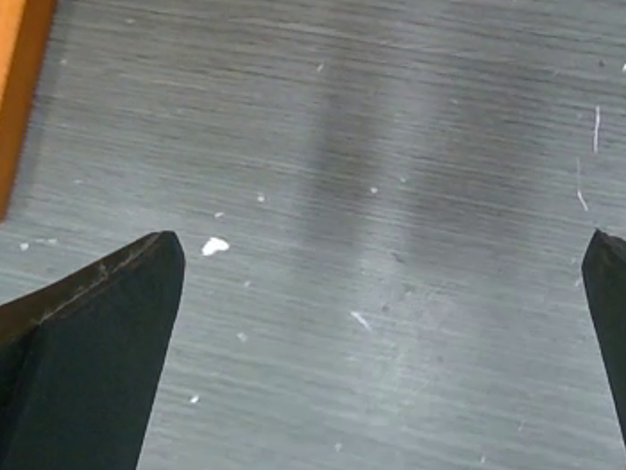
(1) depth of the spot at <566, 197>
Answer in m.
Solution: 0.250
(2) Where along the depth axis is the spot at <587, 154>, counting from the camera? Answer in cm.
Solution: 24.6
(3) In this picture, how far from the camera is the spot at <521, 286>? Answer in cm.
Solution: 25.9
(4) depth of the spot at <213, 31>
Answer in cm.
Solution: 27.4
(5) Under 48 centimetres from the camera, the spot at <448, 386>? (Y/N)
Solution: Y
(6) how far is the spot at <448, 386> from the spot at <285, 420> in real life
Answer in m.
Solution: 0.066
